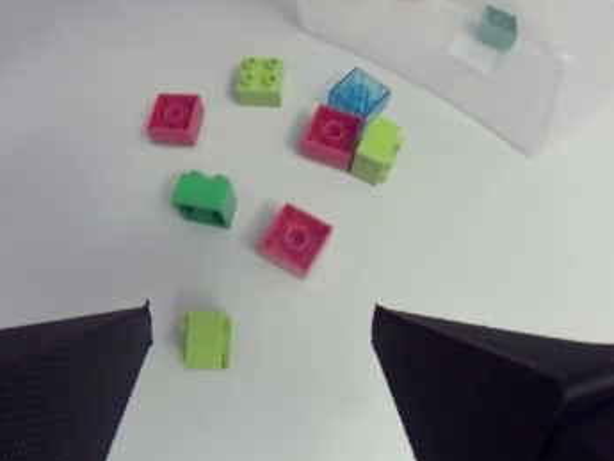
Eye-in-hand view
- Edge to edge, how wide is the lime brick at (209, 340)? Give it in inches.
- roughly 1.0 inches
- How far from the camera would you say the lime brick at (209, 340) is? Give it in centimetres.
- roughly 20.3 centimetres
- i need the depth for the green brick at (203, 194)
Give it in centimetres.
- roughly 23.4 centimetres
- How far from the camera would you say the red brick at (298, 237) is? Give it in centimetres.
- roughly 23.7 centimetres
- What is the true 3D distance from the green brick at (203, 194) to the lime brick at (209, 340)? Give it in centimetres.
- roughly 8.4 centimetres
